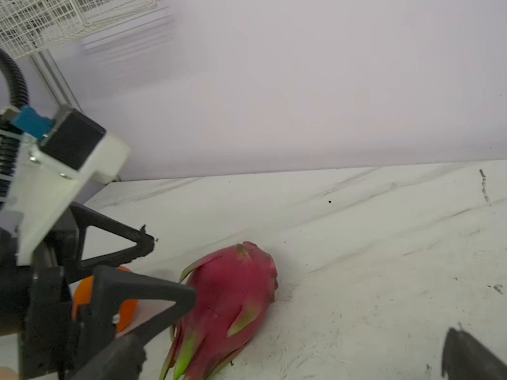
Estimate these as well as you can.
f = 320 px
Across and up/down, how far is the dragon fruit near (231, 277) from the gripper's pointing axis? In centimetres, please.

5.1 centimetres left, 14.4 centimetres down

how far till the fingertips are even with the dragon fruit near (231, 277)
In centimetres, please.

Roughly 17.2 centimetres

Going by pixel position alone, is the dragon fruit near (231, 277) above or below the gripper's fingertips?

Above

